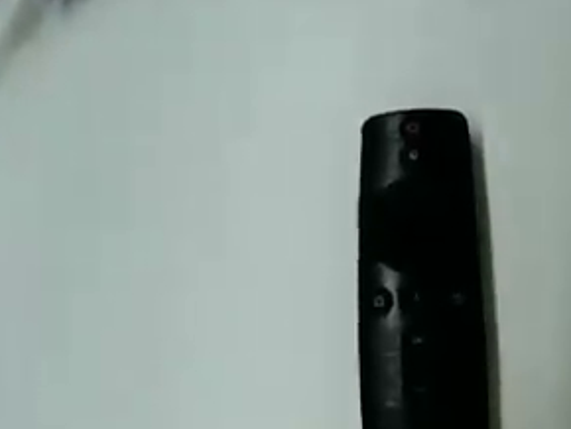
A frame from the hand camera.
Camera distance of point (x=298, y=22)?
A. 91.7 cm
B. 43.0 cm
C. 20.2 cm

C

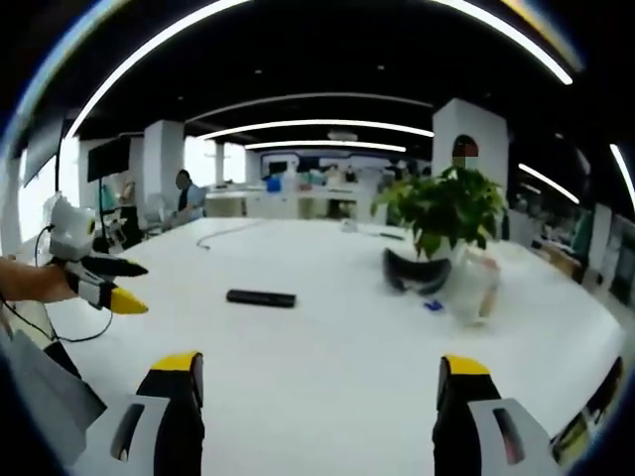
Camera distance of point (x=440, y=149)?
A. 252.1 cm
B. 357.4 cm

A

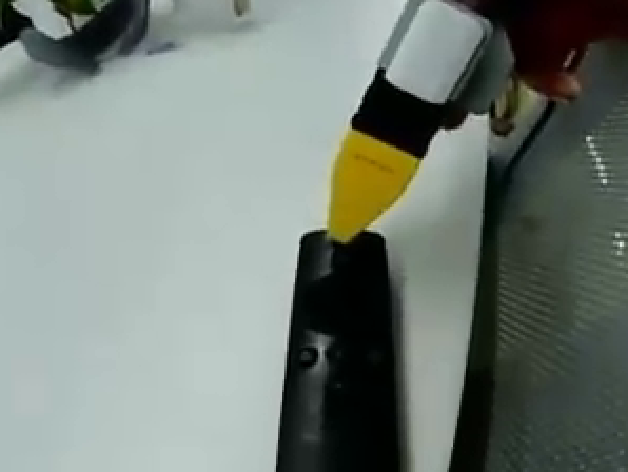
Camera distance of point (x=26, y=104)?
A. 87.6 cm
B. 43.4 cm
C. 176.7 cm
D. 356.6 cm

B

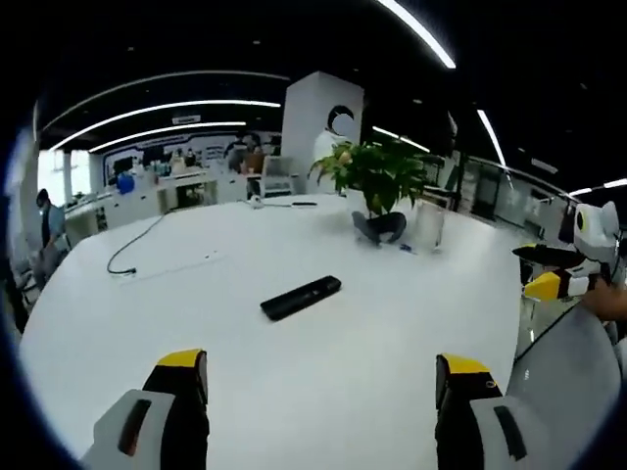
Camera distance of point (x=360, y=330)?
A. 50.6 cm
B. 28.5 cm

B

